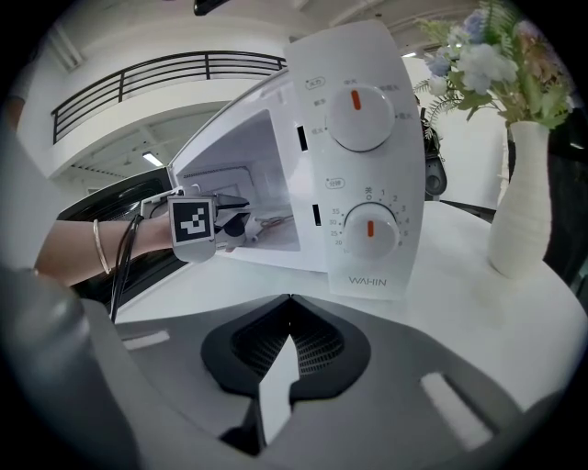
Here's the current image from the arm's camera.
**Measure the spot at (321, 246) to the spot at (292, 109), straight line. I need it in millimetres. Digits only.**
144

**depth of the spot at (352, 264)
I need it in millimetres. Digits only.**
115

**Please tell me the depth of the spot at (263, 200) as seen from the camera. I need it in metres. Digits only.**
0.50

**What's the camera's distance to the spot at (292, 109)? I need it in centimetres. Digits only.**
10

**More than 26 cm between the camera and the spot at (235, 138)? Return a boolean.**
False

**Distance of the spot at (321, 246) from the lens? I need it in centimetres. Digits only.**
16

